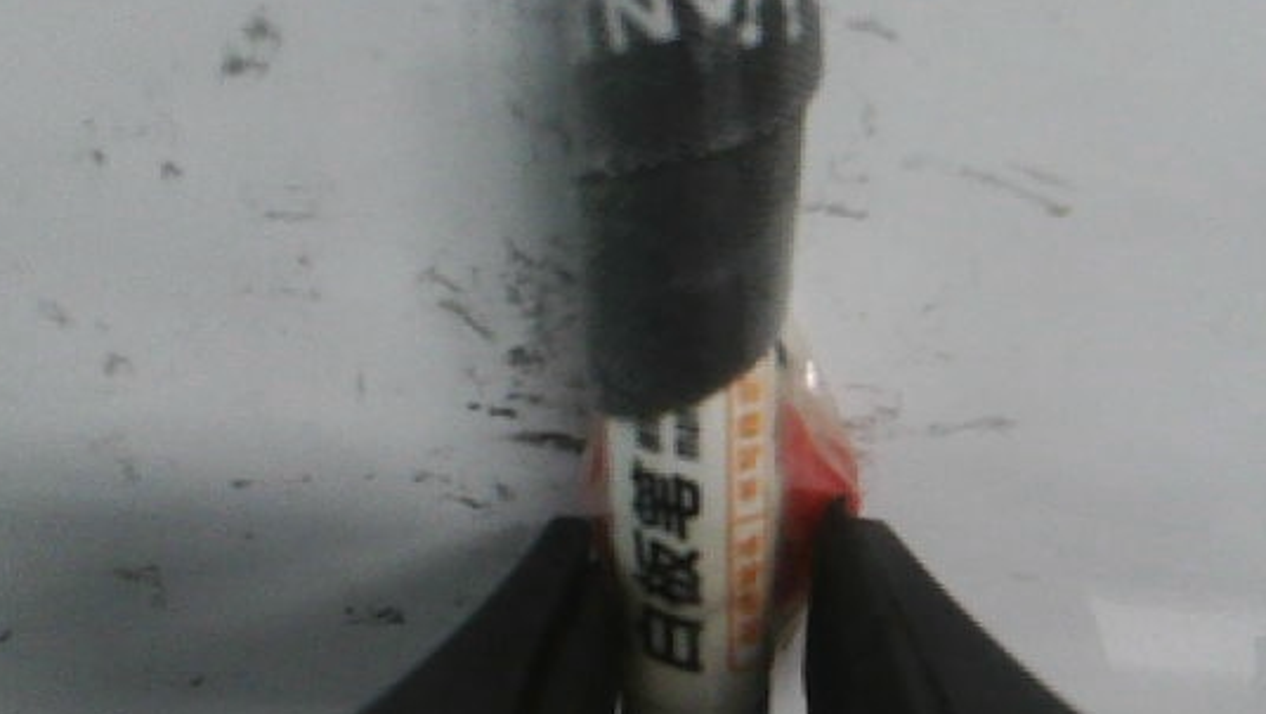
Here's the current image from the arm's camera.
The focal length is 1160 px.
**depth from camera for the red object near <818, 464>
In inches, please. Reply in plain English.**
The red object near <818, 464> sits about 4.8 inches away.

